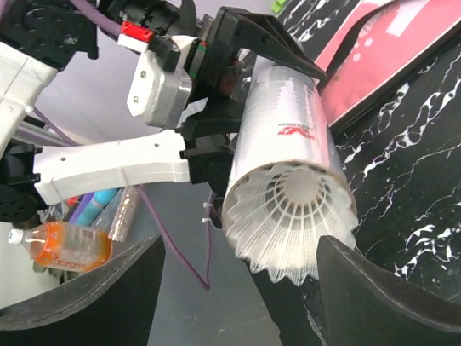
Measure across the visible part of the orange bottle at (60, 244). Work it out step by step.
Physical span ≈ 9.7 cm
Endpoints: (56, 268), (64, 222)
Span in the image = √((64 - 56)² + (268 - 222)²) = 47 px
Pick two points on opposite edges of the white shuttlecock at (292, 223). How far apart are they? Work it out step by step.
Physical span ≈ 6.5 cm
Endpoints: (227, 216), (351, 230)
Span in the image = √((351 - 227)² + (230 - 216)²) = 125 px
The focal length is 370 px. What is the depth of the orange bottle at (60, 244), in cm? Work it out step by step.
Depth = focal length × physical span / span in the image = 370 × 9.7 / 47 = 76.4 cm
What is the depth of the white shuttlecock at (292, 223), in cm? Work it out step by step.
Depth = focal length × physical span / span in the image = 370 × 6.5 / 125 = 19.2 cm
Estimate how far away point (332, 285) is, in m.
0.12
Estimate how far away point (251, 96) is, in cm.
30.5
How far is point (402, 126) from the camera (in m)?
0.46
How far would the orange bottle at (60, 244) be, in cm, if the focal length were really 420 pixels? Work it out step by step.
Depth = focal length × physical span / span in the image = 420 × 9.7 / 47 = 86.7 cm
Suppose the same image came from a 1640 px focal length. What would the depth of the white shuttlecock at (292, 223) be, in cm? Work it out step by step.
Depth = focal length × physical span / span in the image = 1640 × 6.5 / 125 = 85.3 cm
